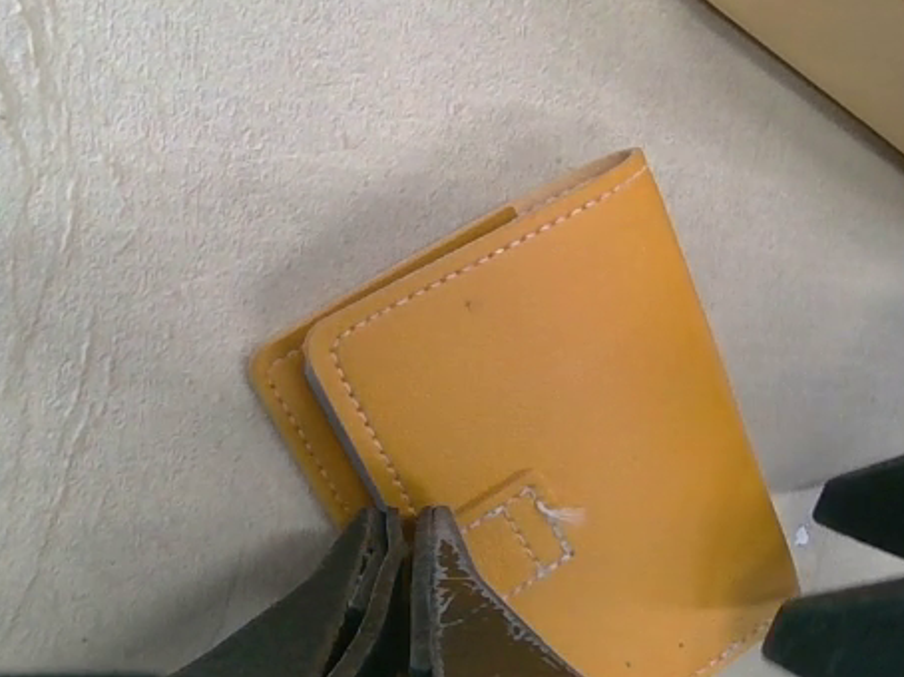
How distant is the card holder located at <552, 365> from the gripper fingertips? Give it in cm. 3.8 centimetres
Distance between end-effector fingertips and the tray located at <831, 56>? Give it in cm. 13.8 centimetres
